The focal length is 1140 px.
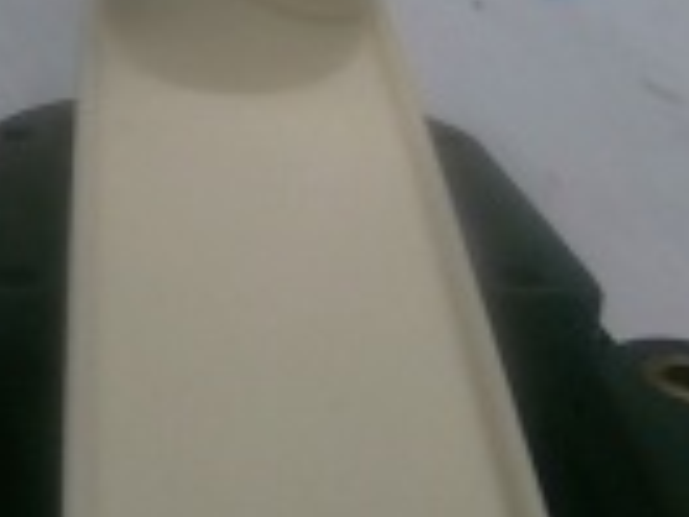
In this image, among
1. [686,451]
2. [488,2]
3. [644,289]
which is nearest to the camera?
[686,451]

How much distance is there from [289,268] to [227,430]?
0.58 inches

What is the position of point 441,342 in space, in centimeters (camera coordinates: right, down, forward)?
(0.6, 0.6, 8.2)

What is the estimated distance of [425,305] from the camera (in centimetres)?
8.4

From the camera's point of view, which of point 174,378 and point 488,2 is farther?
point 488,2

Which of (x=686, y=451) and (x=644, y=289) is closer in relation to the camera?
(x=686, y=451)

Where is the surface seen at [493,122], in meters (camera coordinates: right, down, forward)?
(0.029, -0.027, 0.235)

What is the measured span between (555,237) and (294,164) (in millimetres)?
21

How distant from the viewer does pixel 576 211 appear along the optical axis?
22.7 centimetres

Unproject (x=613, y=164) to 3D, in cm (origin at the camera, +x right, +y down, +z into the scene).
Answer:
(5.2, -1.9, 23.7)

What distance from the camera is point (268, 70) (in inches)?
3.84

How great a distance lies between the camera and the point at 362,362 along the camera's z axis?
0.262 feet

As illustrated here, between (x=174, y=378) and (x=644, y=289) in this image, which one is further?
(x=644, y=289)

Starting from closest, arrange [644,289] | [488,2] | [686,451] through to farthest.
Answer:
1. [686,451]
2. [644,289]
3. [488,2]

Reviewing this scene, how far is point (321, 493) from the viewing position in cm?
7.3

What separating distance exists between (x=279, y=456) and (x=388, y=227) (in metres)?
0.022

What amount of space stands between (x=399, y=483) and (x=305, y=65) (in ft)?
0.132

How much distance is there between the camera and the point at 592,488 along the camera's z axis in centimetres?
7.7

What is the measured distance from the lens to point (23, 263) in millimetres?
83

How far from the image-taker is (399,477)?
0.244 feet

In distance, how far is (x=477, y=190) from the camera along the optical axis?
0.097m
